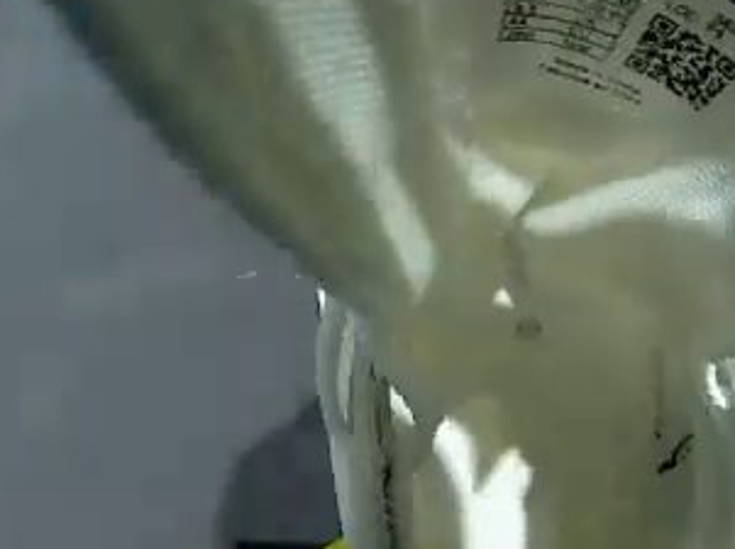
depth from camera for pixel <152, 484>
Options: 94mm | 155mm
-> 155mm
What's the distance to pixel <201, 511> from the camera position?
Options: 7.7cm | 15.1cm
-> 15.1cm
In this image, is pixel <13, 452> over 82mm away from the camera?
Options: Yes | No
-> Yes
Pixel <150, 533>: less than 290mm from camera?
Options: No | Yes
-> Yes
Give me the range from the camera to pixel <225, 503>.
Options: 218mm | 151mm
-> 151mm
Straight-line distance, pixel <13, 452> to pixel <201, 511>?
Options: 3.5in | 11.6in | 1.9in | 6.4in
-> 3.5in
